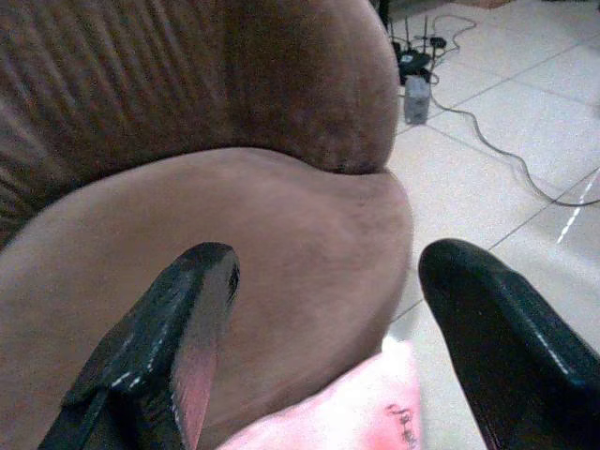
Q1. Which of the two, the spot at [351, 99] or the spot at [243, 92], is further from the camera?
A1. The spot at [243, 92]

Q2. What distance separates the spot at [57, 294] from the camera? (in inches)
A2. 19.7 inches

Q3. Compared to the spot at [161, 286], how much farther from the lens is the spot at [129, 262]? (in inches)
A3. 17.7 inches

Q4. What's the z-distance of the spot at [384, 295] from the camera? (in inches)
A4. 21.0 inches

